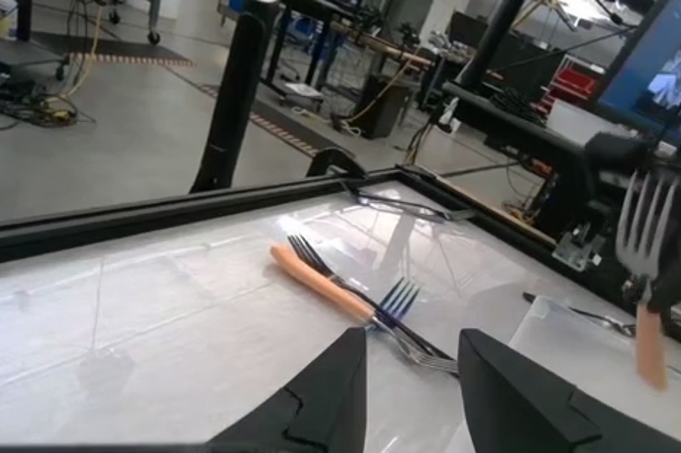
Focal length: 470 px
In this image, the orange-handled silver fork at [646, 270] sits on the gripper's right.
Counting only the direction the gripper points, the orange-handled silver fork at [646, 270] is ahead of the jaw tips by 17.5 cm.
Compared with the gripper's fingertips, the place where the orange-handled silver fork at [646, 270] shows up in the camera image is higher.
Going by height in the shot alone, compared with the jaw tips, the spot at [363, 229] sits higher.
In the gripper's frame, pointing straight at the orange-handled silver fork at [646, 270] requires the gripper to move down.
